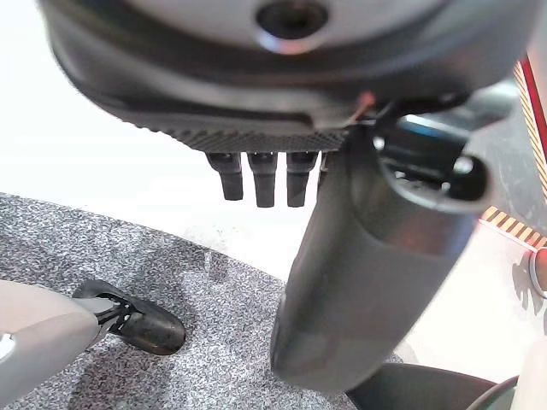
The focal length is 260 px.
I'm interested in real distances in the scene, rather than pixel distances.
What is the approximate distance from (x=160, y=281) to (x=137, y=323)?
0.080 meters

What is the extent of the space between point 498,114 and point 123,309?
49.1cm

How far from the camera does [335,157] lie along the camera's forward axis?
65 millimetres

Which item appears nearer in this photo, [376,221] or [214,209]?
[376,221]

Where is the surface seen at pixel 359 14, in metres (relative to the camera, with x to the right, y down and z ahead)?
(0.011, -0.030, 0.038)

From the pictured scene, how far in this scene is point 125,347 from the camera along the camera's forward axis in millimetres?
439

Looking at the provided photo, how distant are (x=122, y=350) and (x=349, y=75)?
21.61 inches

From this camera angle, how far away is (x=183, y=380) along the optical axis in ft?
1.504

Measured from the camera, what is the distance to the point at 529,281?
0.948 metres

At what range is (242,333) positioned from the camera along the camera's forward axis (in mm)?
512

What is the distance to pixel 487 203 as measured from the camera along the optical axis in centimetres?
4.9

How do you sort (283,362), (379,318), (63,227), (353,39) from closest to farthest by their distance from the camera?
(353,39)
(379,318)
(283,362)
(63,227)

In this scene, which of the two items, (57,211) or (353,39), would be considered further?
(57,211)

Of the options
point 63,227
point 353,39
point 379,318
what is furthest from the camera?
point 63,227

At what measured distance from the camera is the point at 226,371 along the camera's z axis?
1.595 ft

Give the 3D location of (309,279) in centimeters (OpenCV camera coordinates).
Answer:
(0.6, 1.7, 6.6)

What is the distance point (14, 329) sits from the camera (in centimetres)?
17.5

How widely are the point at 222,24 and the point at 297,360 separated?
88mm

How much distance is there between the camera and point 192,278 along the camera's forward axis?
50.0 centimetres

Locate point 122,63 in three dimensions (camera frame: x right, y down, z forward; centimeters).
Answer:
(-2.7, -2.5, 4.3)

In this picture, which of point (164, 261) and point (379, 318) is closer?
point (379, 318)

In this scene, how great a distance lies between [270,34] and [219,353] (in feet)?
1.798

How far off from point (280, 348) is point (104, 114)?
1.965ft
